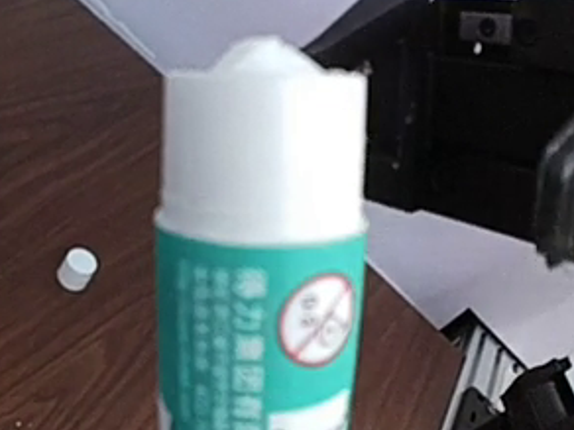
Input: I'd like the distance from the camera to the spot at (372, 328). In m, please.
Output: 0.658 m
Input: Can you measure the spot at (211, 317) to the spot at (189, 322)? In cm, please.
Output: 0.3 cm
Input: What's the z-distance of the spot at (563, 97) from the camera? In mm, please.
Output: 155 mm
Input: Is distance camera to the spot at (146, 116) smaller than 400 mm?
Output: no
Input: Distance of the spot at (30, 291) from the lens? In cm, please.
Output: 44.7 cm
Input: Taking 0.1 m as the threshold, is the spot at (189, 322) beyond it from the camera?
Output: no
